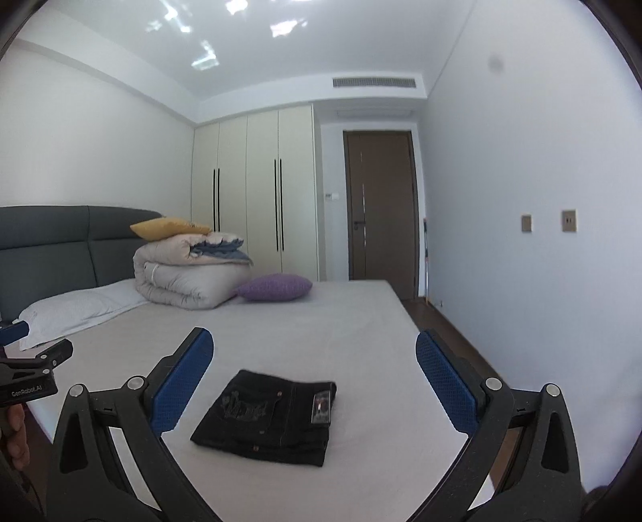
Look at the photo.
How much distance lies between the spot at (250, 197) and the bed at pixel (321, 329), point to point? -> roughly 2.562 m
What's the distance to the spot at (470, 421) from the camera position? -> Looks like 0.065 m.
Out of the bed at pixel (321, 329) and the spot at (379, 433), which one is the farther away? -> I think the bed at pixel (321, 329).
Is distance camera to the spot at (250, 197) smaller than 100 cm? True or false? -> false
